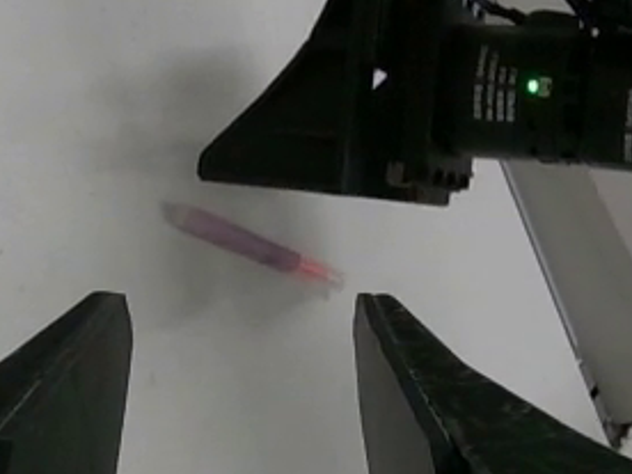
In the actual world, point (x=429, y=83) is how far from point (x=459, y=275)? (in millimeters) A straight line from point (x=429, y=83) to point (x=459, y=275) would be 280 mm long.
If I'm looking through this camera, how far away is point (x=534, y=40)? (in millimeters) Seen from the camera, point (x=534, y=40) lies at a depth of 344 mm.
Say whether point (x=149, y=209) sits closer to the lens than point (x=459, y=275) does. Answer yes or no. Yes
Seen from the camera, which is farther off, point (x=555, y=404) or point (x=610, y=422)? When point (x=555, y=404) and point (x=610, y=422) are compared by camera distance, the farther is point (x=610, y=422).
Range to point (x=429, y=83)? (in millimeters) Point (x=429, y=83) lies at roughly 352 mm from the camera.
